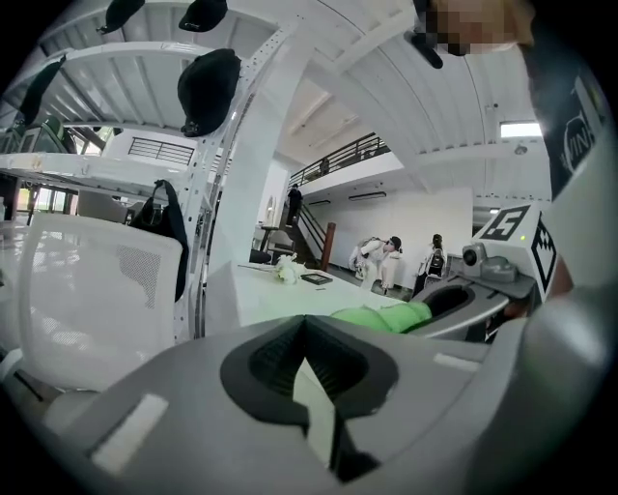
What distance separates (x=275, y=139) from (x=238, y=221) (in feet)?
1.781

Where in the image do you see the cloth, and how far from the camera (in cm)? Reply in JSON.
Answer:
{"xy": [381, 316], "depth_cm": 11.1}

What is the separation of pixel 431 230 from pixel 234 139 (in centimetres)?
401.5

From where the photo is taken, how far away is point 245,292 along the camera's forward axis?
37.8 cm

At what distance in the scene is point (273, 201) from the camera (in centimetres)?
305.8

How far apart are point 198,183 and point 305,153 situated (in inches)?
245.32

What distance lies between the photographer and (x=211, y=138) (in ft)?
0.842

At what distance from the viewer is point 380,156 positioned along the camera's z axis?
8.772 feet

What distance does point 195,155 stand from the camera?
245mm

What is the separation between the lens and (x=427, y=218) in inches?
114.24

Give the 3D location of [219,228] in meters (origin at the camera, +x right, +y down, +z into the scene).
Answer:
(-0.435, -0.083, 0.675)

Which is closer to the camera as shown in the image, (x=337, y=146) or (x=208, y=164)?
(x=208, y=164)

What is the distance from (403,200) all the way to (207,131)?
4307 mm

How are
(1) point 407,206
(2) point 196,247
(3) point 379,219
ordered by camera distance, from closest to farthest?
(2) point 196,247 < (1) point 407,206 < (3) point 379,219

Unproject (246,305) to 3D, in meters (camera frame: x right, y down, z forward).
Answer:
(-0.137, 0.140, 0.311)

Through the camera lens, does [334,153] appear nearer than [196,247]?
No

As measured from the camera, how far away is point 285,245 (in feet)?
9.060

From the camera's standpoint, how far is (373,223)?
3933 mm
